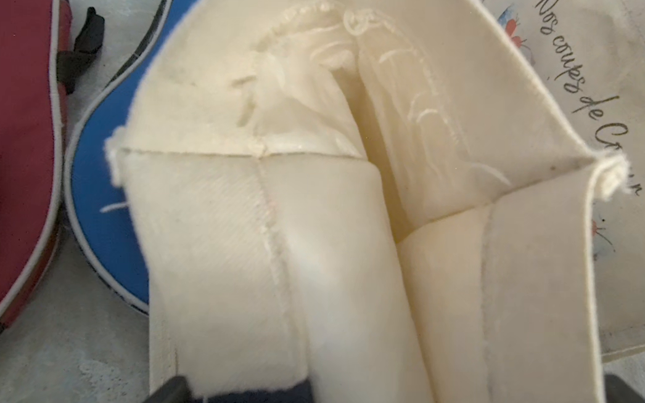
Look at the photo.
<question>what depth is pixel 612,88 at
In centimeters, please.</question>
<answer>25.7</answer>
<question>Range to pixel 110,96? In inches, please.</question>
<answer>11.3</answer>
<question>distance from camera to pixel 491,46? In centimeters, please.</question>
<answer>6.9</answer>
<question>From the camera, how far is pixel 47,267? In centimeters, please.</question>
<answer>27.2</answer>
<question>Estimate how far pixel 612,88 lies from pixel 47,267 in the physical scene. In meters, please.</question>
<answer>0.373</answer>
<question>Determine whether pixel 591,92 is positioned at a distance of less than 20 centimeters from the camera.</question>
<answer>Nope</answer>
